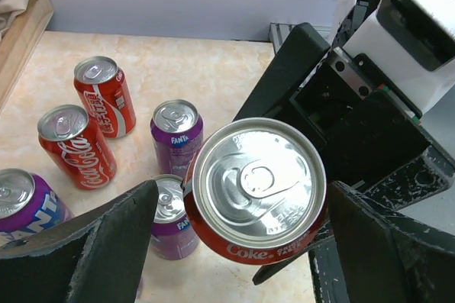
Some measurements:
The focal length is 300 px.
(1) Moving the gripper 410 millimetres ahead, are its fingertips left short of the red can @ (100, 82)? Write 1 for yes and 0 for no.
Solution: 0
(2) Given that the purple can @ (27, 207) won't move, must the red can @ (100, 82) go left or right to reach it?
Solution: Left.
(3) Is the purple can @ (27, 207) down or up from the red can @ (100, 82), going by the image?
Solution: Down.
